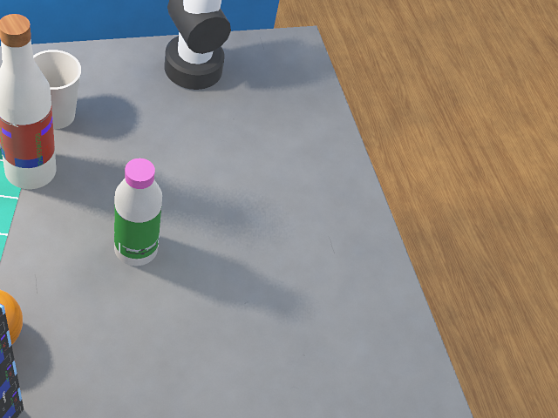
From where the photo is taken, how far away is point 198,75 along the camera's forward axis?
3.710 feet

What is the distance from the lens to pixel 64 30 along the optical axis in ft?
4.578

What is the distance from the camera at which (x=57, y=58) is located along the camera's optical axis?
41.46 inches

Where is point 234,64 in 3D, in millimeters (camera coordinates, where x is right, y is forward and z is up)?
(-62, 1196, 198)

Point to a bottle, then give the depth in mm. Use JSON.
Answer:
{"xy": [137, 214], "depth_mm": 903}

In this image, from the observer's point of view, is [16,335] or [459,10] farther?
[459,10]

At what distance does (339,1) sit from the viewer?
7.872 feet

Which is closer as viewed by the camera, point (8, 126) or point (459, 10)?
point (8, 126)

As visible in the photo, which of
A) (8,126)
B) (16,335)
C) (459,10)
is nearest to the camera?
(16,335)

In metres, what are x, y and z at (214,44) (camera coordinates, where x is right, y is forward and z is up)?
(-0.082, 1.107, 0.209)

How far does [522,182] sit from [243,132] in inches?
46.09

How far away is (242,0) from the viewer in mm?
1443

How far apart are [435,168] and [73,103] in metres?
1.210

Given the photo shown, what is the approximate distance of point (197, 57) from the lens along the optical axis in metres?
1.128

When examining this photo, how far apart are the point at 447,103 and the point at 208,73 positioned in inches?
47.91

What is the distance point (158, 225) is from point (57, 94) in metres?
0.214

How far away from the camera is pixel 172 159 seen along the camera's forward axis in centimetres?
108.1

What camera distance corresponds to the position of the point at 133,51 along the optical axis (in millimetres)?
1180
